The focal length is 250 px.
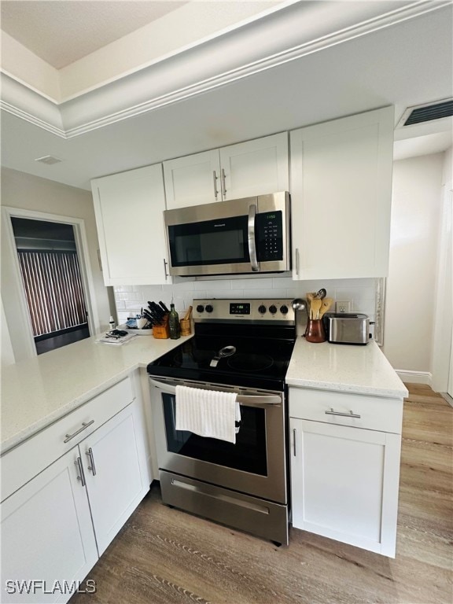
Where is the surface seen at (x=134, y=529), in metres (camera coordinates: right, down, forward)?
(-0.54, 1.34, 1.47)

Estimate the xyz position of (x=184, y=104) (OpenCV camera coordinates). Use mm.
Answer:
(-190, -890, 1132)

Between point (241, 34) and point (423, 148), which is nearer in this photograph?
point (241, 34)

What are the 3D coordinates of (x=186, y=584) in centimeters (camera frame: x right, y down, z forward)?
(-19, 136, 121)

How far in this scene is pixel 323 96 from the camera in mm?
1136

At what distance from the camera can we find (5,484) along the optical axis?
0.85m

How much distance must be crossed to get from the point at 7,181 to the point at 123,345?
2204 mm

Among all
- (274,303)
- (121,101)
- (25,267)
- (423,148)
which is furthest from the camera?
(25,267)

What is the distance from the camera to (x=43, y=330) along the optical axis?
5188 millimetres

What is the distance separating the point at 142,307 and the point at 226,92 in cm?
172

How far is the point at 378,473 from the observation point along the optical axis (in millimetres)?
1145

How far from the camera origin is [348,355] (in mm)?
1388

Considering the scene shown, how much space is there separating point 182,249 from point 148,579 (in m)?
1.77

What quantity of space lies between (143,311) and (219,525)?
5.15 ft

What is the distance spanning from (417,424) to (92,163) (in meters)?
3.31

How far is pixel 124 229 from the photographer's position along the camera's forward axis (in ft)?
6.19

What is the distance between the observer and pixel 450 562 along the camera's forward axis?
124cm

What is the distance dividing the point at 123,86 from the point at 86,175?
3.13ft

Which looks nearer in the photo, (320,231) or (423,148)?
(320,231)

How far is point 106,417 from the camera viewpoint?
129 centimetres

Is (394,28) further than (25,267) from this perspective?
No

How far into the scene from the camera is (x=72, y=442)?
43.6 inches

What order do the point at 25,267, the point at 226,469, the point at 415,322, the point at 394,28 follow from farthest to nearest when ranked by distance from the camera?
the point at 25,267 > the point at 415,322 > the point at 226,469 > the point at 394,28
